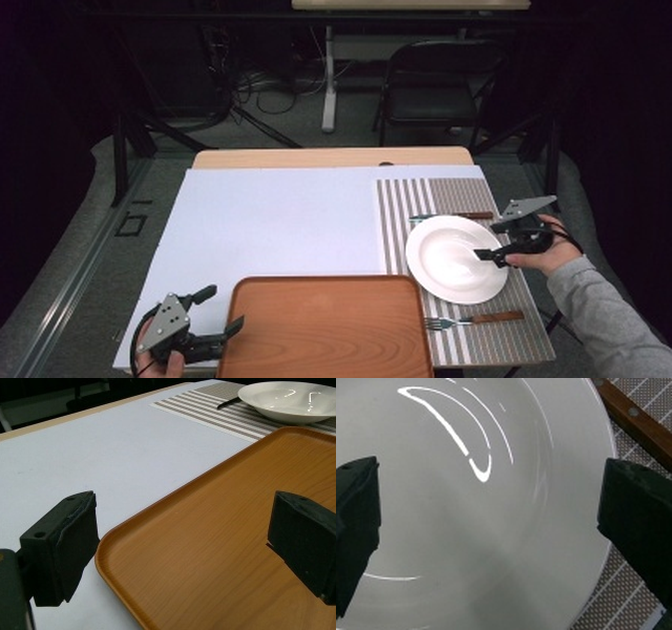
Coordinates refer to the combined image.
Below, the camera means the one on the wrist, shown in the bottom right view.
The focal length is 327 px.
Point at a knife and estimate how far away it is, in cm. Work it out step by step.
Location: (654, 438)
Opposite edges: (637, 442), (654, 421)
Size in pixels = sqrt((654 - 637)^2 + (442 - 421)^2) = 27 px
Actual size ≈ 1.5 cm
Depth = focal length * actual size / size in pixels = 327 * 1.5 / 27 = 18.2 cm
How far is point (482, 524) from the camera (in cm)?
16.4
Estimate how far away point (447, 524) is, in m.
0.17
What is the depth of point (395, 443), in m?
0.18
